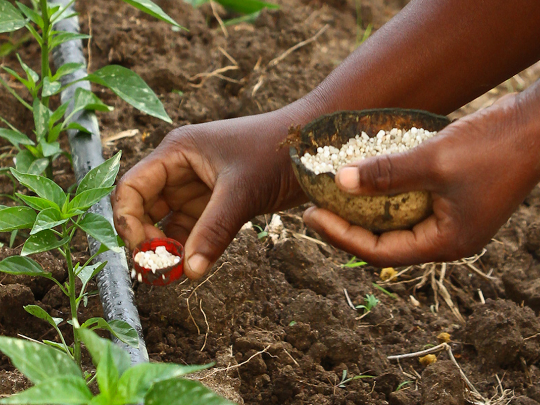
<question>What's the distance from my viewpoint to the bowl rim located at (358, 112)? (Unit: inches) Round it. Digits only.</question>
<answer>33</answer>
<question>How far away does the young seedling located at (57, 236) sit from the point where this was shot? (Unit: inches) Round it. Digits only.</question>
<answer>34</answer>
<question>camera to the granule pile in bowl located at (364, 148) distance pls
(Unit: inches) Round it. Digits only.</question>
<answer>32</answer>
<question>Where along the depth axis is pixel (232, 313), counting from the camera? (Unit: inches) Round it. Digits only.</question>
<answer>38</answer>
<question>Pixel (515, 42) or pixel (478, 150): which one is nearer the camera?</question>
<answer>pixel (478, 150)</answer>
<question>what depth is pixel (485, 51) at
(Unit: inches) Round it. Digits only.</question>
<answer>34</answer>
